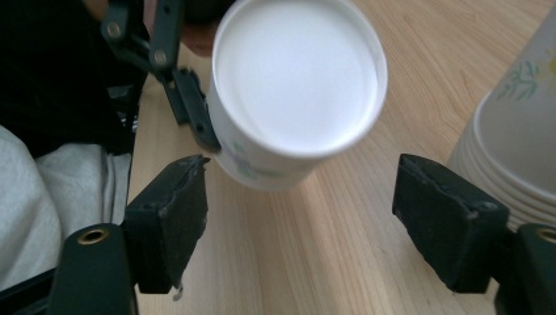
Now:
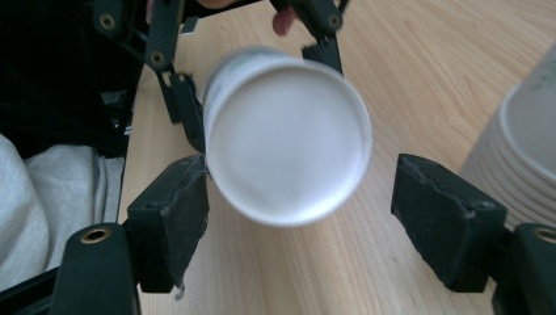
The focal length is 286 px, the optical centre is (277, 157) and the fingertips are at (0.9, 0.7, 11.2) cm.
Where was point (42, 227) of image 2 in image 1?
[54, 222]
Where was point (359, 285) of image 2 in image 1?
[349, 275]
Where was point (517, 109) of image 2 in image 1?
[486, 115]
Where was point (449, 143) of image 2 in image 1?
[441, 140]
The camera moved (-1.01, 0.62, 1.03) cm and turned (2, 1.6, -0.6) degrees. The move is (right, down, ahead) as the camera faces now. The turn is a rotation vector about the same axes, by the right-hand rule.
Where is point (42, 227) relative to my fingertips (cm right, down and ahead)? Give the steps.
In image 1: (54, 222)
Lens distortion: small
With the camera's turn undone = (54, 222) rotated by (-2, -1.6, 0.6) degrees = (38, 232)
Parallax in y = 232 - 227 = 5 px, too small to triangulate
Depth by eye ≈ 21.0 cm
Right of the camera ≈ -17.4 cm
Down from the camera ≈ 5.2 cm
From the fingertips = (right, down, depth) - fingertips = (-17.4, 5.2, 21.0) - (0.9, 0.7, 11.2) = (-18.3, 4.5, 9.8) cm
Between the fingers? no
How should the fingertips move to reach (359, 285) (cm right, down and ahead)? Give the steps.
In image 1: (349, 275)
Lens distortion: small
With the camera's turn undone = (349, 275) rotated by (-2, -1.6, 0.6) degrees = (340, 287)
Parallax in x = 340 - 359 = -19 px
Pixels from centre = 340 - 277 = 63 px
Depth = (focal length × move right - pixels from centre × move ahead) / parallax = (286 × (-1.01) - 63 × 1.03) / (-19) = (-288.86 - 64.89) / (-19) = -353.75 / (-19) = 18.6 cm
Right of the camera = (x - centre x) × depth / focal length = (359 - 277) × 18.6 / 286 = 5.3 cm
Down from the camera = (y - centre y) × depth / focal length = (285 - 157) × 18.6 / 286 = 8.3 cm
From the fingertips = (right, down, depth) - fingertips = (5.3, 8.3, 18.6) - (0.9, 0.7, 11.2) = (4.4, 7.6, 7.4) cm
Between the fingers? no
